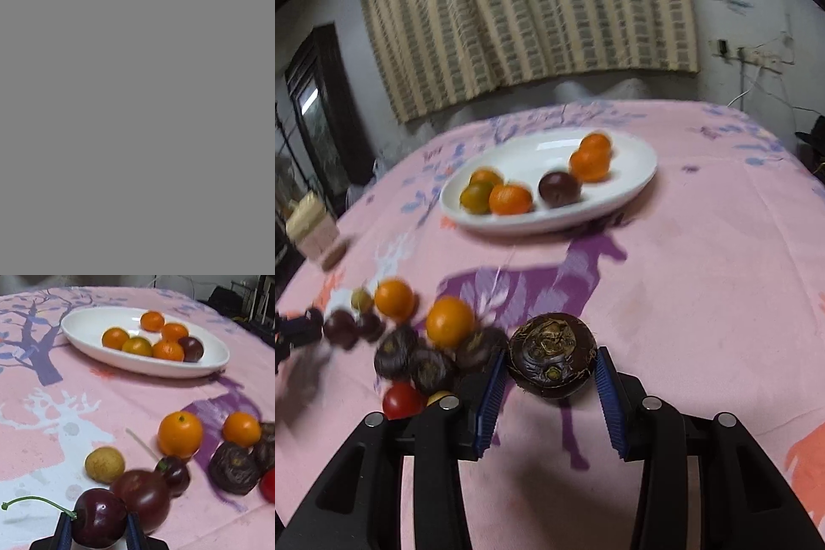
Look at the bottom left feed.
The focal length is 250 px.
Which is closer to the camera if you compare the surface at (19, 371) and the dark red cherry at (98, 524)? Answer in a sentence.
Between the surface at (19, 371) and the dark red cherry at (98, 524), the one that comes first in depth is the dark red cherry at (98, 524).

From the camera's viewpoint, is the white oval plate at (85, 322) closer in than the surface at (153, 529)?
Nope.

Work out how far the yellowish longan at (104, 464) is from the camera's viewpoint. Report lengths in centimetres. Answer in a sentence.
The yellowish longan at (104, 464) lies at roughly 16.0 centimetres from the camera.

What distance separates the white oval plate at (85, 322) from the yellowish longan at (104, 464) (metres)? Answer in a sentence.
The yellowish longan at (104, 464) lies at a distance from the white oval plate at (85, 322) of about 0.302 metres.

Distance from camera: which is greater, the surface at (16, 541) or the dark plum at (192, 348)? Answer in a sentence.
From the camera's viewpoint, the farther of the surface at (16, 541) and the dark plum at (192, 348) is the dark plum at (192, 348).

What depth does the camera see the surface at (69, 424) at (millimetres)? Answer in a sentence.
The surface at (69, 424) appears at a camera distance of 210 millimetres.

